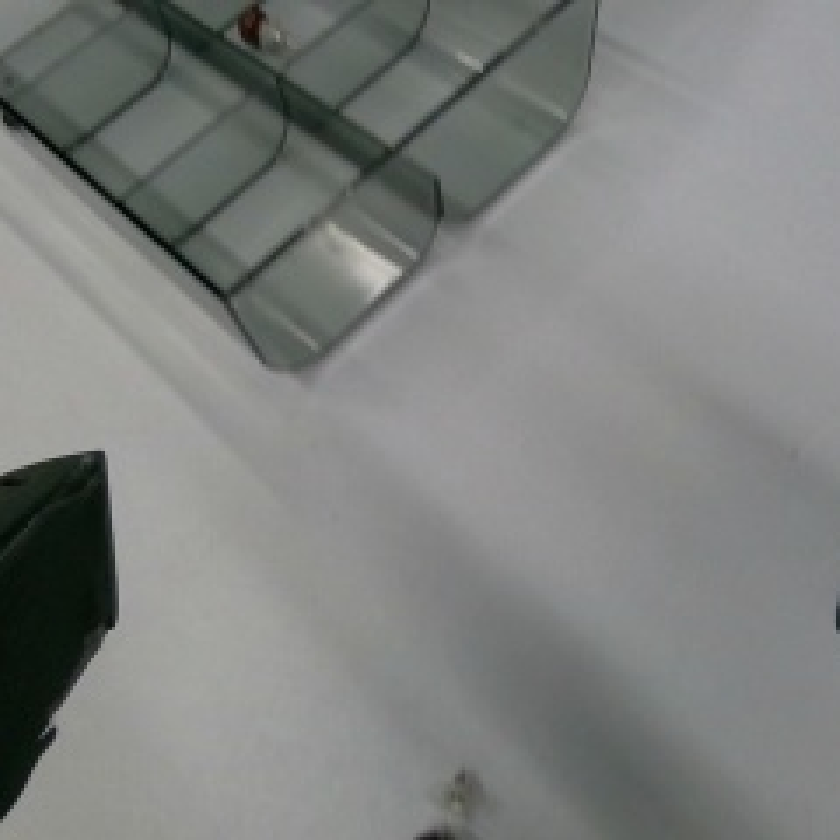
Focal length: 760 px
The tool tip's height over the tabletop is 2.5 inches.
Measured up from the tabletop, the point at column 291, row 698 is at 0.0 inches.
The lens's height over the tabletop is 6.7 inches.
